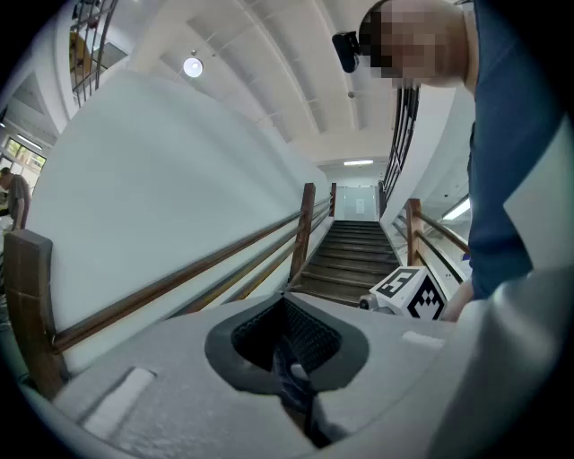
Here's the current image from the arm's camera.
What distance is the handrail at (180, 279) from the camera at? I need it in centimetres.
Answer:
50.8
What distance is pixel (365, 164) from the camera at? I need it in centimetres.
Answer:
497.2
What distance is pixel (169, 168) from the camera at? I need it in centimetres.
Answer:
49.7
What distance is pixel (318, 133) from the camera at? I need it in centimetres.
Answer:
462.0
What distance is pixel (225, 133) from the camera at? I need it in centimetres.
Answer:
76.7
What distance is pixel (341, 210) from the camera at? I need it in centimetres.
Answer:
548.5
